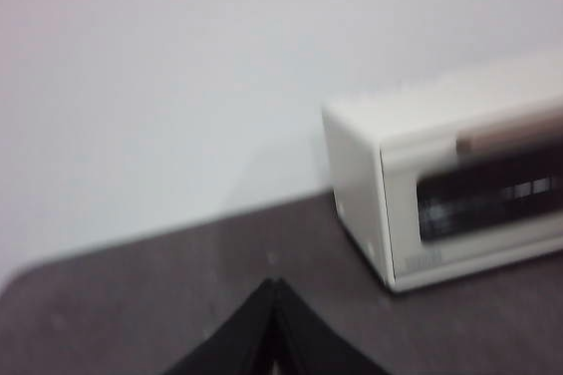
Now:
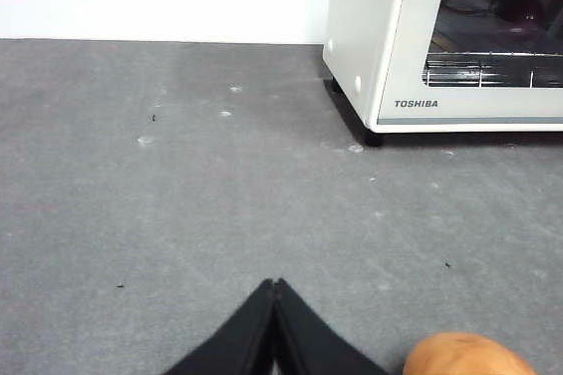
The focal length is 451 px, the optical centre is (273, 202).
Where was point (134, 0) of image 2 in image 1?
[175, 198]
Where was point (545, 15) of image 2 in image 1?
[504, 173]
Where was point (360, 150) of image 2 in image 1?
[387, 302]
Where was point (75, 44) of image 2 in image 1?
[135, 244]
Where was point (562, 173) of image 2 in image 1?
out of view
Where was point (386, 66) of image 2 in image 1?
[387, 240]
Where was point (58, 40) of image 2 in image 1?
[121, 244]
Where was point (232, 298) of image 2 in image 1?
out of view
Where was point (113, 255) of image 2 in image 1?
out of view
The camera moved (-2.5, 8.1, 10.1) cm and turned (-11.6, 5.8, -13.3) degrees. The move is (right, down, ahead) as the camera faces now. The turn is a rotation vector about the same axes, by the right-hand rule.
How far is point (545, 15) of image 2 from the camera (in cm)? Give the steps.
Match in image 1: (504, 173)
Lens distortion: small
With the camera's turn undone = (504, 173) rotated by (11.6, -5.8, 13.3) degrees = (464, 132)
Parallax in y = 132 - 15 = 117 px
Pixels from centre = 132 - 202 = -70 px
Depth = (focal length × move down - pixels from centre × move ahead) / parallax = (451 × 8.1 - (-70) × 10.1) / 117 = (3653.1 - (-707)) / 117 = 4360.1 / 117 = 37.3 cm
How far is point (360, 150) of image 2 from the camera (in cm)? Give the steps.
Match in image 1: (387, 302)
Lens distortion: small
With the camera's turn undone = (387, 302) rotated by (11.6, -5.8, 13.3) degrees = (323, 226)
Parallax in y = 226 - 150 = 76 px
Pixels from centre = 226 - 202 = 24 px
Depth = (focal length × move down - pixels from centre × move ahead) / parallax = (451 × 8.1 - 24 × 10.1) / 76 = (3653.1 - 242.4) / 76 = 3410.7 / 76 = 44.9 cm
